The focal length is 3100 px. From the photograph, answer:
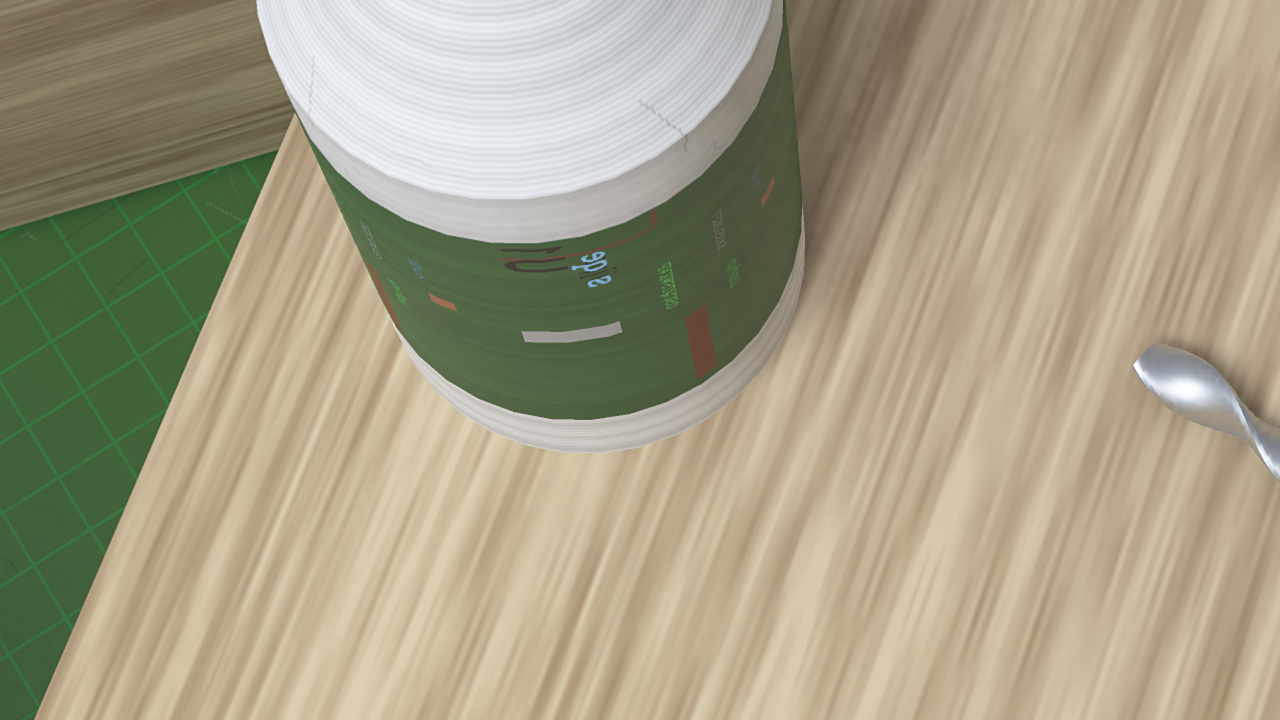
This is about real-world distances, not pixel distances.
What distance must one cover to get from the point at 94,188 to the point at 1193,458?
0.382m

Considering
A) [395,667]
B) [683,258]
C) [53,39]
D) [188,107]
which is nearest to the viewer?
[683,258]

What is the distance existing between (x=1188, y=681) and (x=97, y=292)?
0.392 metres

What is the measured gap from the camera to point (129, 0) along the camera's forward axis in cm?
66.0

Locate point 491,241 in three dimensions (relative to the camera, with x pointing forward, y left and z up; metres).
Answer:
(0.353, 0.017, 0.013)

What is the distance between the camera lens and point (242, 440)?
432 mm

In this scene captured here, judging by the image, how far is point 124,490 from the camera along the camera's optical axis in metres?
0.724

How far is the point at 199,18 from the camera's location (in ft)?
2.218

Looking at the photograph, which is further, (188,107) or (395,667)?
(188,107)

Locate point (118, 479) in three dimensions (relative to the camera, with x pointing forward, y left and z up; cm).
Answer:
(72.5, 12.2, -2.8)

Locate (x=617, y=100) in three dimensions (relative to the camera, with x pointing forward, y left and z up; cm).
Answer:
(33.5, 0.2, 2.8)

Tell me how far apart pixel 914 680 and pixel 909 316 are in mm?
52

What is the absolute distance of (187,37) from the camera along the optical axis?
0.682 metres

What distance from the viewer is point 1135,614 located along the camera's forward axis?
1.357ft

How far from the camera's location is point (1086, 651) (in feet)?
1.353

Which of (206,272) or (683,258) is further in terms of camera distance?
(206,272)

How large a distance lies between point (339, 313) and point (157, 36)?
25.7 cm

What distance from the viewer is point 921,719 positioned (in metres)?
0.411

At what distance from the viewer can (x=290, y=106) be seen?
0.727 meters

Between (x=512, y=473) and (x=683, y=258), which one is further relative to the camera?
(x=512, y=473)

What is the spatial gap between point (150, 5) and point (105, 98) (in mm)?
40

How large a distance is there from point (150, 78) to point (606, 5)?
382 millimetres

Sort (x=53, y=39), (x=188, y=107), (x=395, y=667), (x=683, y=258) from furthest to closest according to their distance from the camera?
(x=188, y=107) → (x=53, y=39) → (x=395, y=667) → (x=683, y=258)
